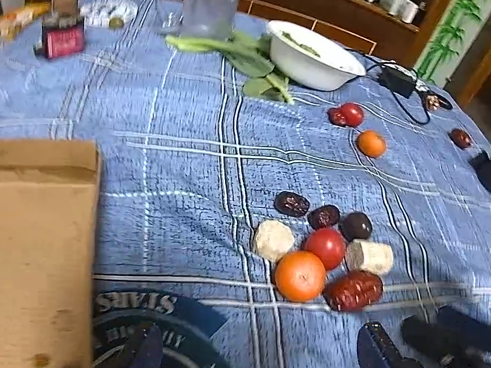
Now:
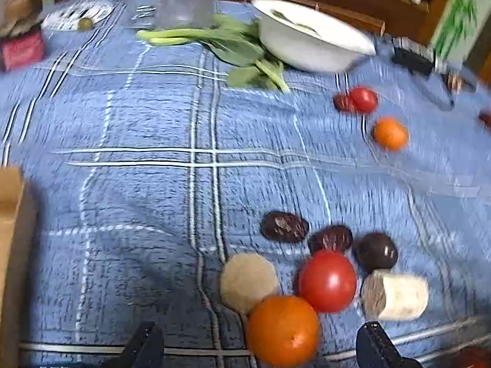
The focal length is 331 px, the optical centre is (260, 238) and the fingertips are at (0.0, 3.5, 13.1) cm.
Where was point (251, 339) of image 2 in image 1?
[276, 278]
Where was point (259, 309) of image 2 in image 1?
[285, 258]
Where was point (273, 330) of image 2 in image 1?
[293, 274]
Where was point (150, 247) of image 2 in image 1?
[200, 208]
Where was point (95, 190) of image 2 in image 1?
[154, 164]
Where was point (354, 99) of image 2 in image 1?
[344, 113]
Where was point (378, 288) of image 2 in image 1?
[358, 251]
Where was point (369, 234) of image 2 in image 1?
[351, 214]
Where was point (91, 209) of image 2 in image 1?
[152, 178]
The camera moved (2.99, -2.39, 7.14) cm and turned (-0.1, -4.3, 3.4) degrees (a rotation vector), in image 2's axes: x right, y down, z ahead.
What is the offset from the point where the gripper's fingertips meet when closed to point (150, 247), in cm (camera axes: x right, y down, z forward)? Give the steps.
Match in image 1: (200, 208)
Lens distortion: small
Without the rotation = (200, 208) rotated by (0.1, 4.3, -3.4) degrees = (224, 211)
Parallax in x = 224 - 150 = 74 px
Pixels from centre = 224 - 260 = -36 px
Depth = (focal length · move right - pixels from centre · move ahead) / parallax = (331 · 2.99 - (-36) · 7.14) / 74 = (989.69 - (-257.04)) / 74 = 1246.73 / 74 = 16.8 cm
Right of the camera ≈ -5.9 cm
Down from the camera ≈ 0.5 cm
Offset = (right, down, depth) - fingertips = (-5.9, 0.5, 16.8) - (0.0, 3.5, 13.1) = (-5.9, -3.0, 3.7) cm
If I closed now, would that point be between the fingertips? no
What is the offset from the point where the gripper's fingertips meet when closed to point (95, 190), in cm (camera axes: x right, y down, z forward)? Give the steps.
Match in image 1: (154, 164)
Lens distortion: too large to triangulate
Depth by eye ≈ 17.3 cm
Right of the camera ≈ -9.5 cm
Down from the camera ≈ -2.8 cm
Offset = (right, down, depth) - fingertips = (-9.5, -2.8, 17.3) - (0.0, 3.5, 13.1) = (-9.5, -6.3, 4.2) cm
If I closed now, would that point be between the fingertips? no
